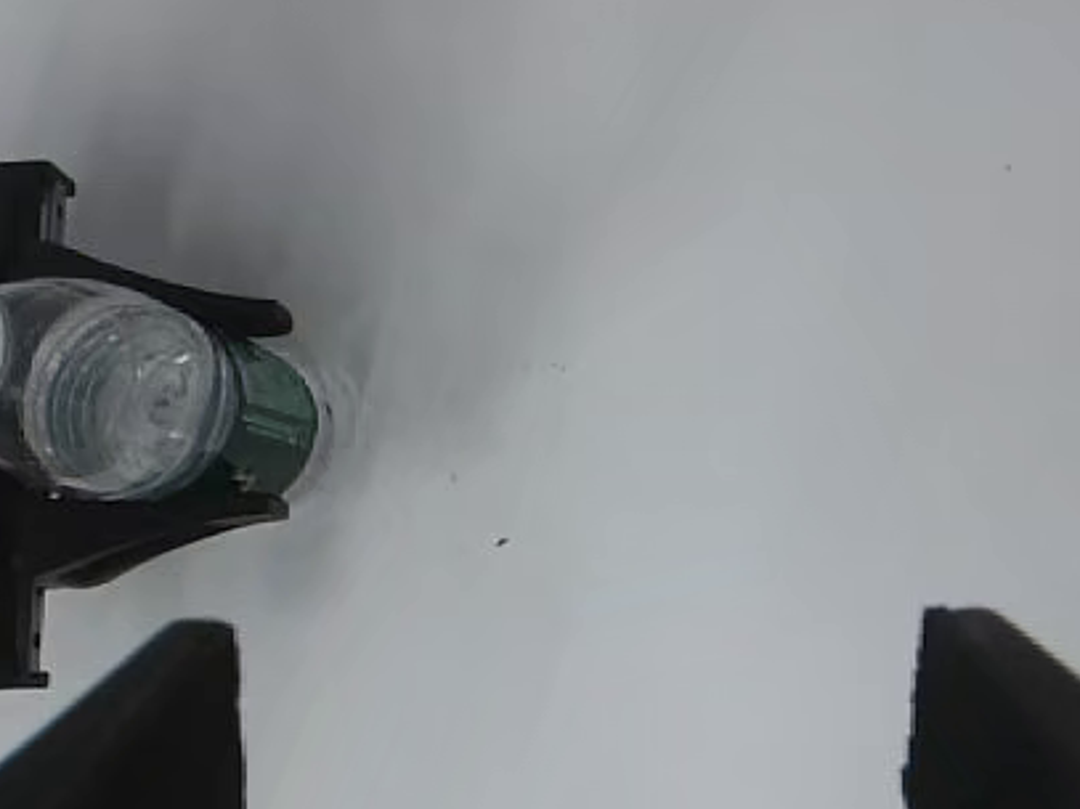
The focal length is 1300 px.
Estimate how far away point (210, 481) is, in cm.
37.2
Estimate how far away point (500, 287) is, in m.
0.436
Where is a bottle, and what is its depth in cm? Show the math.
Location: (75, 383)
Edges: (59, 493), (92, 283)
Apparent size = √((92 − 59)² + (493 − 283)²) = 213 px
Physical size ≈ 5.5 cm
Distance from the camera = focal length × physical size / apparent size = 1300 × 5.5 / 213 = 33.6 cm
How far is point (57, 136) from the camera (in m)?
0.481
